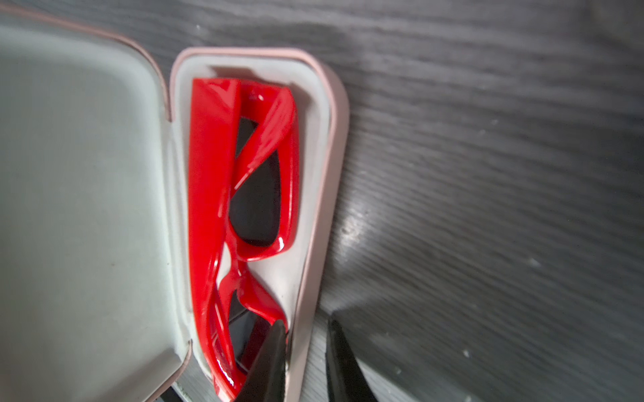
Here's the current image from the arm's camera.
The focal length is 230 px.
The surface at 180,350 — depth? Report lengths in inches. Roughly 5.5 in.
From the surface at 245,316, how far is the surface at 130,58? Report lengths in inches. Roughly 4.1 in.
Let me check the distance from the surface at 88,229 to the surface at 180,350. Report lengths in inches. Roughly 3.8 in.
